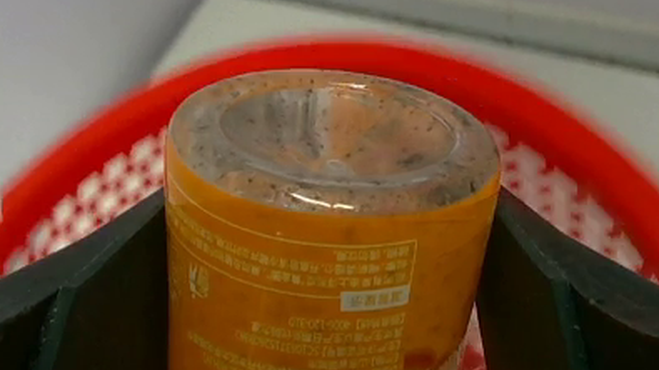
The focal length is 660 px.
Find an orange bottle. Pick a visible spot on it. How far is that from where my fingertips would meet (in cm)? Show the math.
Where the fingertips would meet: at (330, 195), depth: about 14.9 cm
Orange bottle: at (334, 195), depth: about 9.8 cm
Ahead = object depth - fingertip depth = 9.8 - 14.9 = -5.1 cm
Right of the fingertips: about 0.2 cm
Down from the fingertips: about -0.6 cm
Distance = sqrt(ahead^2 + right^2 + down^2) = sqrt((-5.1)^2 + 0.2^2 + (-0.6)^2) = 5.1 cm
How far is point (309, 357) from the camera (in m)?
0.103
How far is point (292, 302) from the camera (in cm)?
10.0
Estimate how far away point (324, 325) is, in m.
0.101
